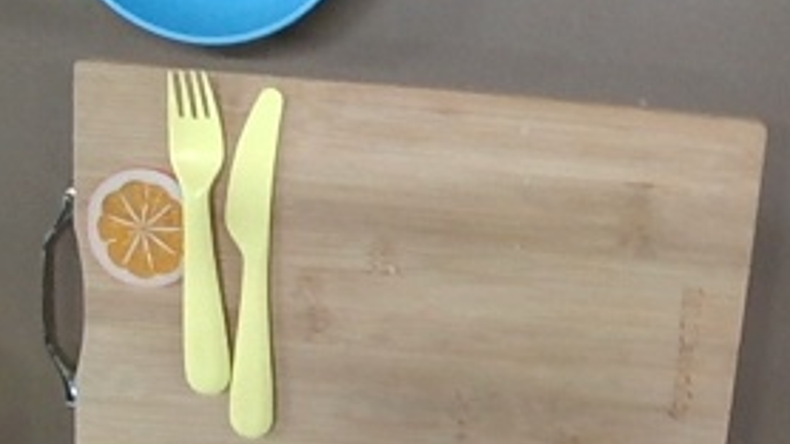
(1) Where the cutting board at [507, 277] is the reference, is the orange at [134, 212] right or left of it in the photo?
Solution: Left
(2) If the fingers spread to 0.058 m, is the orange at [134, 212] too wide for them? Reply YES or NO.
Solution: NO
